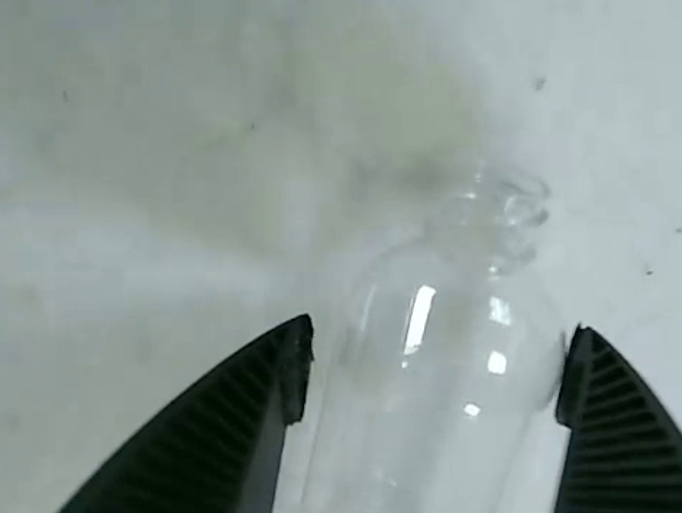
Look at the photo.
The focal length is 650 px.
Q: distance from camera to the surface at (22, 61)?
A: 13.5 centimetres
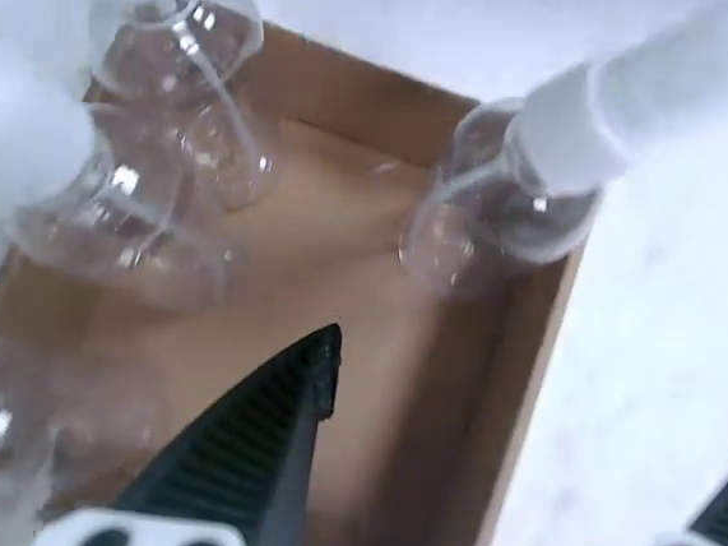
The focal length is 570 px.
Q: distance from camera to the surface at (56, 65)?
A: 24.8 centimetres
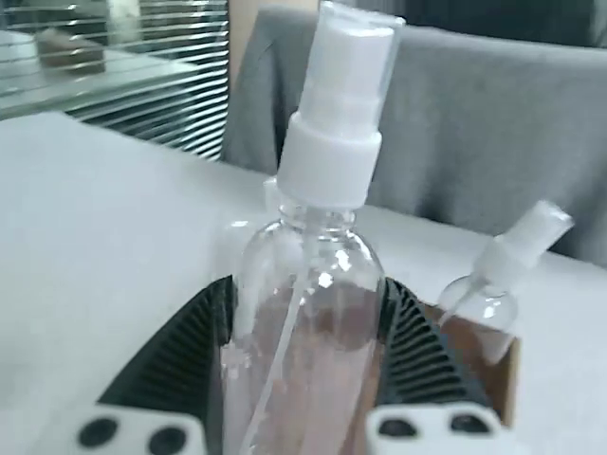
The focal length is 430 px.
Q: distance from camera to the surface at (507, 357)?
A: 23.1 centimetres
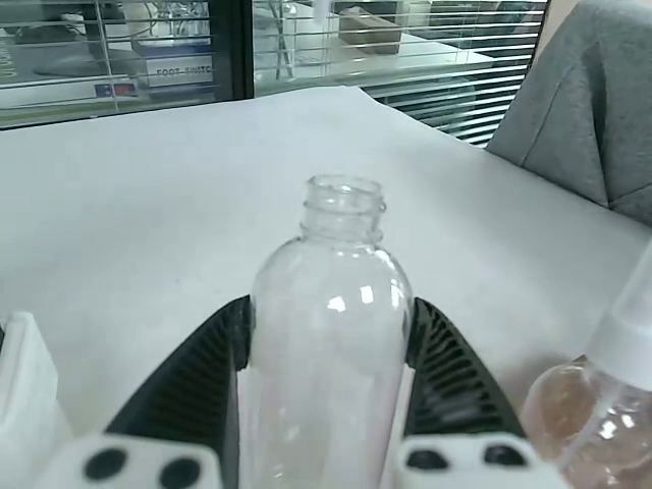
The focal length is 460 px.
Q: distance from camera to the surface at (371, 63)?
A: 95.2 centimetres
